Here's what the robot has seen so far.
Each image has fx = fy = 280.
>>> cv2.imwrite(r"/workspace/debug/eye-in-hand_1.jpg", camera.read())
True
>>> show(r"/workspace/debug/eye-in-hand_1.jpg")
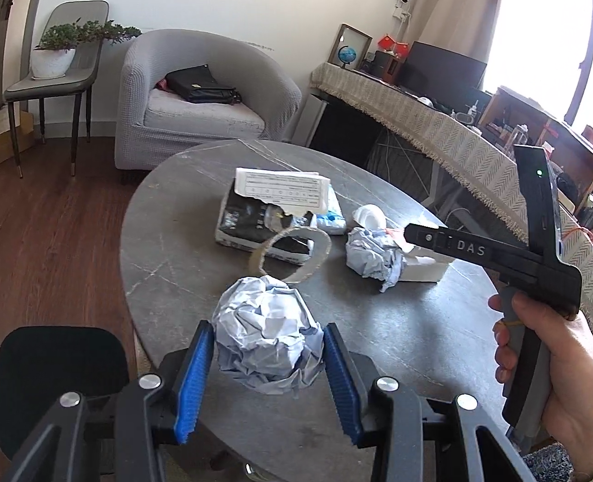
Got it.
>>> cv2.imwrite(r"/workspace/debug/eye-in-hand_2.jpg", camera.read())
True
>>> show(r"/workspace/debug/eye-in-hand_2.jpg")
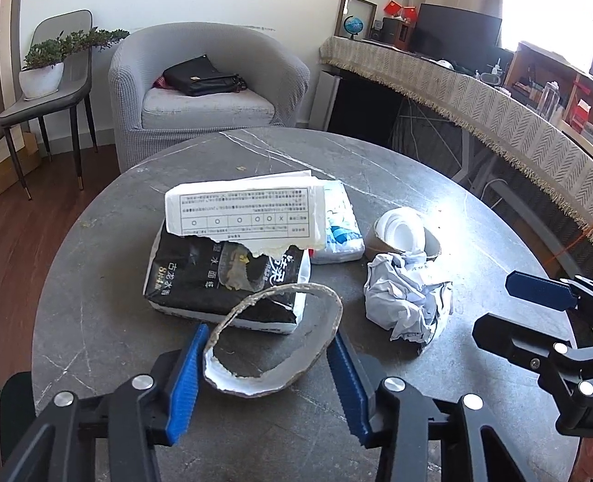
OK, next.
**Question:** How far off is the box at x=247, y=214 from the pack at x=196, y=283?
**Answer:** They're about 39 mm apart.

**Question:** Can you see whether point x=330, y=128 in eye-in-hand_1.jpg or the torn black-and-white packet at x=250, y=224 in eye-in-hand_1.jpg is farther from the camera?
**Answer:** Point x=330, y=128 in eye-in-hand_1.jpg is further away.

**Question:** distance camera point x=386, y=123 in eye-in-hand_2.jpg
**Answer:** 1540 mm, roughly.

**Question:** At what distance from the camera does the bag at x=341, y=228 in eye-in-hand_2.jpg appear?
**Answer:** Close to 178 mm.

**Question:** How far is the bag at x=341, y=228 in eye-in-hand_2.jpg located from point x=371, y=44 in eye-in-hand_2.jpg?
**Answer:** They're about 1329 mm apart.

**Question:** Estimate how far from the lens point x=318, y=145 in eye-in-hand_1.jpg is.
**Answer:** The camera is 1618 mm from point x=318, y=145 in eye-in-hand_1.jpg.

